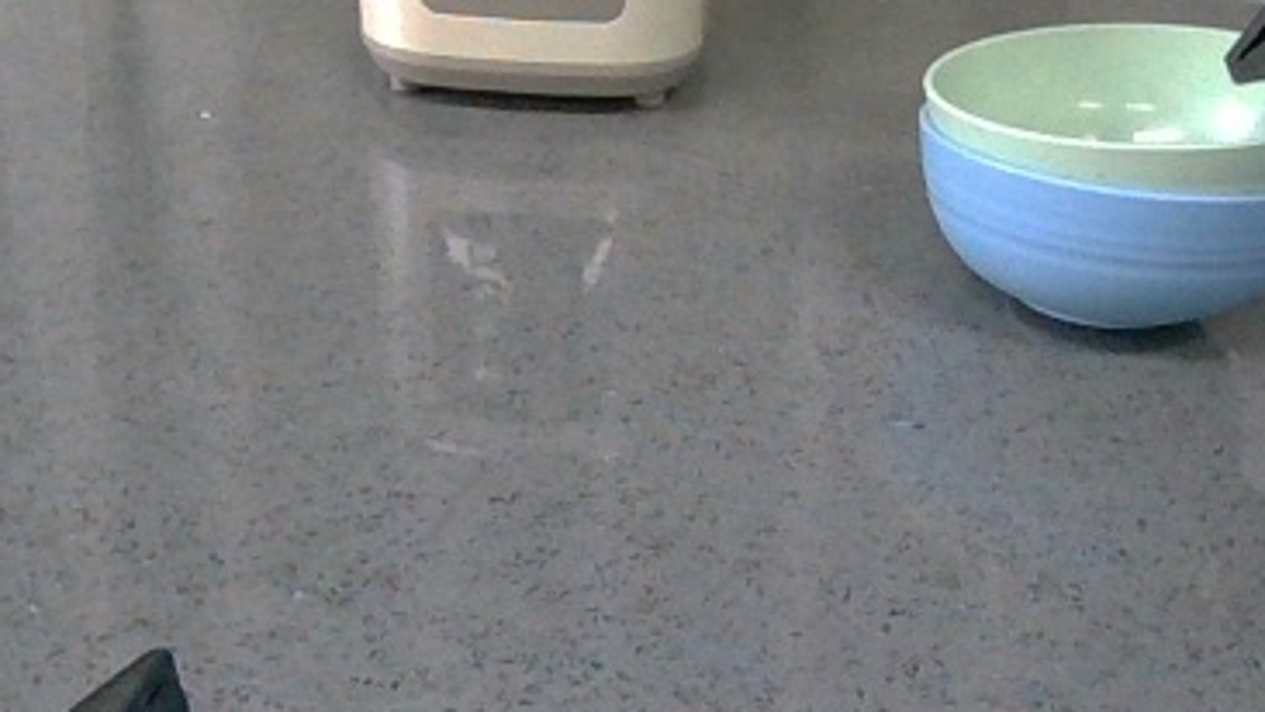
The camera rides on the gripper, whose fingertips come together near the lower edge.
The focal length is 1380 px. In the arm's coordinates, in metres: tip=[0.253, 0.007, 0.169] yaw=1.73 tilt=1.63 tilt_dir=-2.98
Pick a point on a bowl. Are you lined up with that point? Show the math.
Bowl: at (1142, 108)
Going straight down, the gripper lands: below the picture
Error right in the picture ≈ 0.170 m
Error up in the picture ≈ 0.387 m
Picture right, in the arm's axes = (cos(yaw), sin(yaw)) = (cos(1.73), sin(1.73)) = (-0.159, 0.987)
Picture up, in the arm's axes = (-sin(yaw), cos(yaw)) = (-0.987, -0.159)
Move = error right · picture right + error up · picture up = 0.170 · (-0.159, 0.987) + 0.387 · (-0.987, -0.159) = (-0.409, 0.106) m
Goal = tip + move = (0.253, 0.007) + (-0.409, 0.106) = (-0.156, 0.113) m
Length of the move = √((-0.409)² + 0.106²) = 0.423 m
Lined up (within 0.02 m)? 0.423 ≥ 0.02, so no
